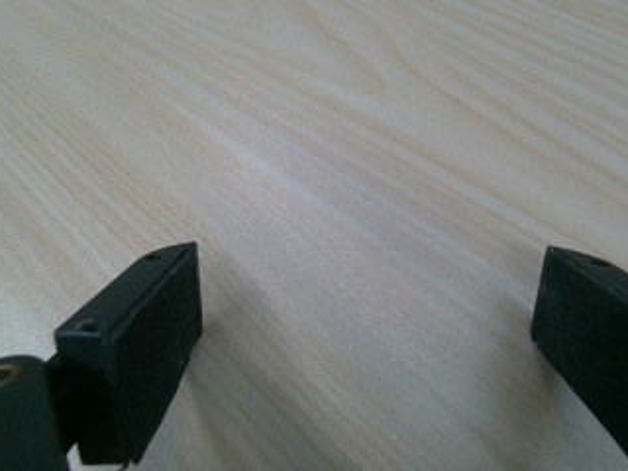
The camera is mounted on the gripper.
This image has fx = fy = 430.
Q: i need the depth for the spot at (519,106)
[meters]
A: 0.141 meters, roughly.
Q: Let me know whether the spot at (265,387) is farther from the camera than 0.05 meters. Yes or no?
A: Yes.
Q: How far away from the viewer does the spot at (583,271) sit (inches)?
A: I'd estimate 2.8 inches.
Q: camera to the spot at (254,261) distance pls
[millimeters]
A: Close to 115 millimeters.
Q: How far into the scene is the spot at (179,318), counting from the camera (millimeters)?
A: Maybe 80 millimeters.
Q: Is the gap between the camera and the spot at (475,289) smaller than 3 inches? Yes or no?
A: No.
